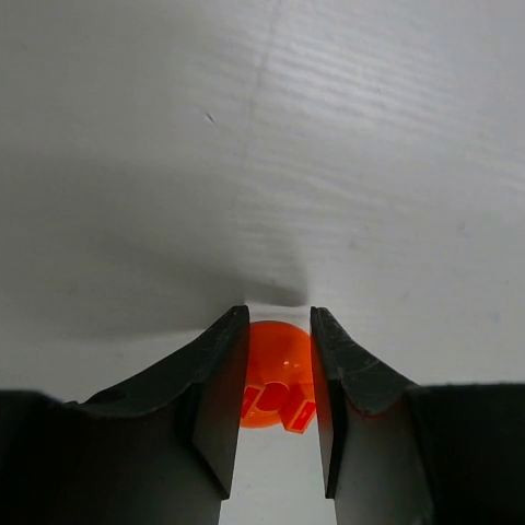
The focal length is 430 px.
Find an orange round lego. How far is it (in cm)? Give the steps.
Pixel: (279, 393)
Endpoints: (277, 422), (287, 324)
Size in the image = sqrt((287 - 277)^2 + (422 - 324)^2) = 99 px
Actual size: about 3.7 cm
Depth = focal length * actual size / size in the image = 430 * 3.7 / 99 = 16.1 cm
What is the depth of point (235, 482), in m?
0.184
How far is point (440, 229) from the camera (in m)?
0.160
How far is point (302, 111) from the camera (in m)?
0.128
